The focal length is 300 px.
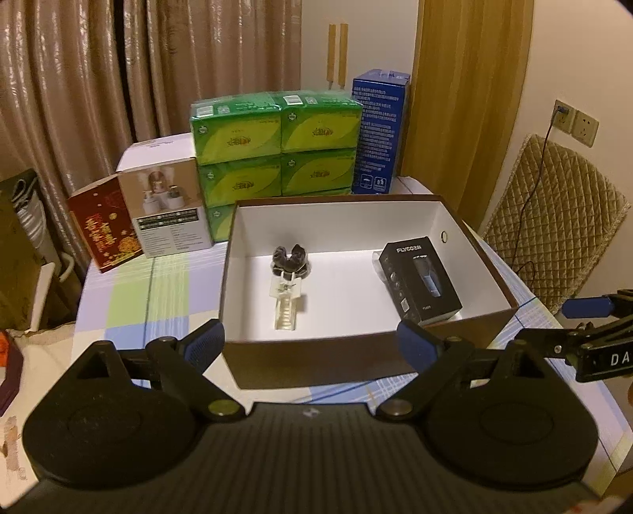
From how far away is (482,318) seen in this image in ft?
0.91

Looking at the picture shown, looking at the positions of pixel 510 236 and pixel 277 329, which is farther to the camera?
pixel 510 236

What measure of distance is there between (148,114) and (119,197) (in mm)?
933

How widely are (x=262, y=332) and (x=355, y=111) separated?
0.37m

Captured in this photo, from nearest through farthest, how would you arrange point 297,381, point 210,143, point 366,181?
1. point 297,381
2. point 210,143
3. point 366,181

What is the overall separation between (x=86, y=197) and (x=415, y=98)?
2.356 feet

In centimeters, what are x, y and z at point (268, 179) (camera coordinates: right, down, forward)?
(-7.0, -12.0, 47.6)

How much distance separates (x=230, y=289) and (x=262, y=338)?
9.4cm

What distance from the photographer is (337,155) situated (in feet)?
1.58

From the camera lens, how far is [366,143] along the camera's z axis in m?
0.50

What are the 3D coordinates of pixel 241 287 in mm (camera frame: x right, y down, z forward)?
(-104, 53, 430)

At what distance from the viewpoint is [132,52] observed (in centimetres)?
84.9

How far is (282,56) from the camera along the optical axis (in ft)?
3.78

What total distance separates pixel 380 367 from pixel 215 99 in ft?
1.48

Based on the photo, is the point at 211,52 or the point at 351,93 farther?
the point at 211,52

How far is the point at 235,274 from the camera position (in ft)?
1.26

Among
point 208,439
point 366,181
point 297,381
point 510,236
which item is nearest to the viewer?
point 208,439

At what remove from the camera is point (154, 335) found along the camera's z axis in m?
0.38

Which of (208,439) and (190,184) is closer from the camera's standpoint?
(208,439)

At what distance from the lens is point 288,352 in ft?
0.89

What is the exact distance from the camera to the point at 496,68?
2.015ft

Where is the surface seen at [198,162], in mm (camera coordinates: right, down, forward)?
(-172, -136, 412)

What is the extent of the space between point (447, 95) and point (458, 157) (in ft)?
0.72
